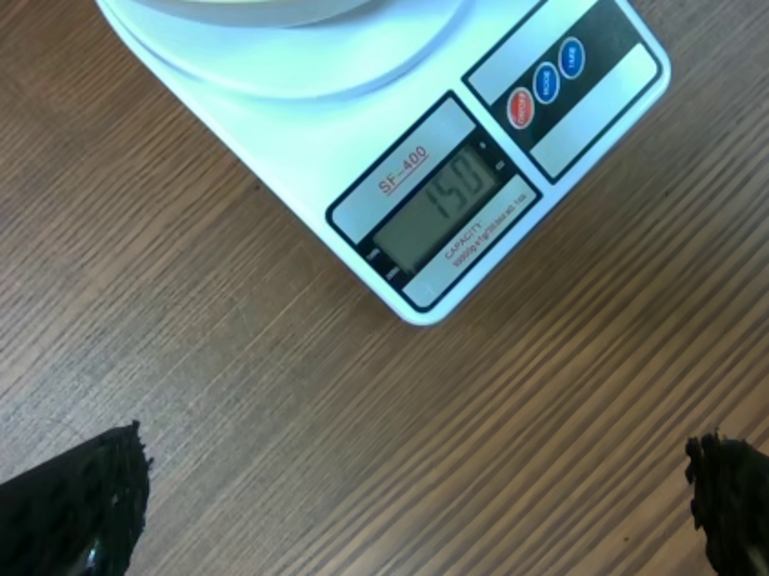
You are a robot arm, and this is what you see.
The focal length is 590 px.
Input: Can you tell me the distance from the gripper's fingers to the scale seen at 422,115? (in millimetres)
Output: Looks like 152 millimetres.
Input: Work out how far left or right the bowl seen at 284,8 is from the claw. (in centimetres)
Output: Estimate: 3.6 centimetres left.
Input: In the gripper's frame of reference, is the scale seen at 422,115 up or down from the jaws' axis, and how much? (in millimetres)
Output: It's 22 millimetres up.
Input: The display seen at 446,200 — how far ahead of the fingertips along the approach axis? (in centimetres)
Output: Roughly 14.2 centimetres ahead of the tips.
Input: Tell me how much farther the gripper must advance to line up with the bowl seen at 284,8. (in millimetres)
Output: 83 millimetres from the fingertips.
